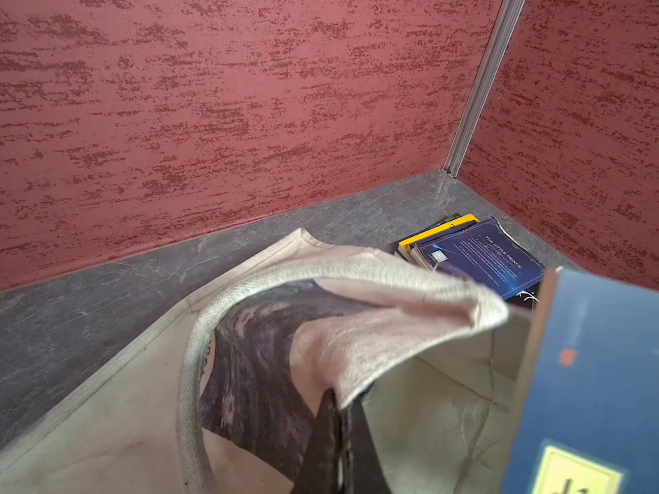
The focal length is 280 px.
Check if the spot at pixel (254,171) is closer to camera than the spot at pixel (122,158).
nope
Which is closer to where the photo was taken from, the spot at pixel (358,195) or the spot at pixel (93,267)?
Looking at the spot at pixel (358,195) and the spot at pixel (93,267), the camera sits closer to the spot at pixel (93,267).
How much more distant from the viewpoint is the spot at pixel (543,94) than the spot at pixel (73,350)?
Behind the spot at pixel (73,350), at a greater camera distance, sits the spot at pixel (543,94), by 0.219 metres.
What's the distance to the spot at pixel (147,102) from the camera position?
From the viewpoint of this photo, the spot at pixel (147,102) is 0.410 metres away.
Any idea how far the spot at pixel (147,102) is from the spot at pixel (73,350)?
The vector from the spot at pixel (147,102) to the spot at pixel (73,350) has a length of 0.342 metres.
